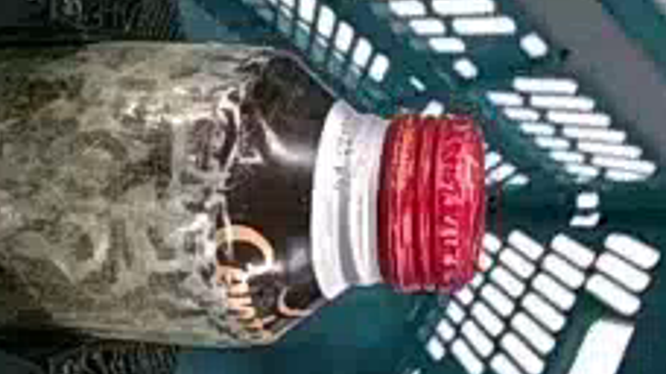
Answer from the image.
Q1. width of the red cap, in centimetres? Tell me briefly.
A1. Approximately 2.3 centimetres.

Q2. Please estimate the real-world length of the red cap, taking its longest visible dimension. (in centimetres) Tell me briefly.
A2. 3.8 centimetres end to end.

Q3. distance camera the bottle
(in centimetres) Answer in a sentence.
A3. It's roughly 12.9 centimetres from the lens.

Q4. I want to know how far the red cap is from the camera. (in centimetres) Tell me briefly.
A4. Around 13.5 centimetres.

